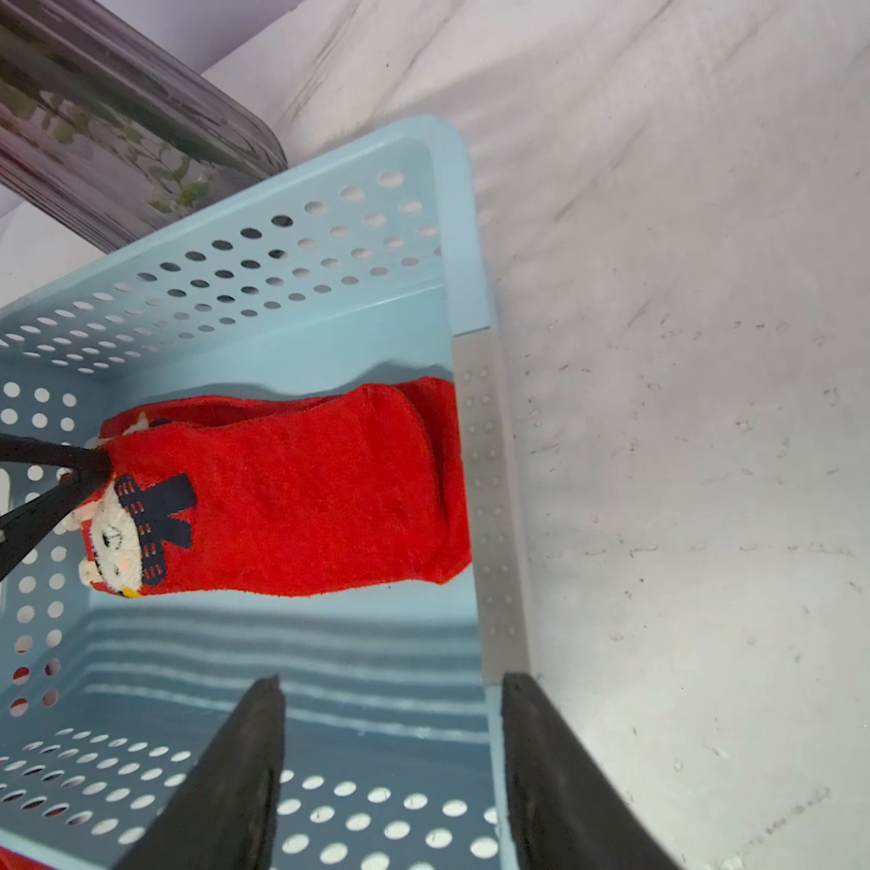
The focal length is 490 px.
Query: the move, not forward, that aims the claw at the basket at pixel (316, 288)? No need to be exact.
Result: left 3 centimeters, up 4 centimeters
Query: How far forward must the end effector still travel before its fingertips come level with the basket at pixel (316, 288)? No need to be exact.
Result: 17 centimeters
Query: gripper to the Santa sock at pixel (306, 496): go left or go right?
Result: left
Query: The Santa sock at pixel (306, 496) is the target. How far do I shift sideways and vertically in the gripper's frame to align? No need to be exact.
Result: left 4 centimeters, down 4 centimeters
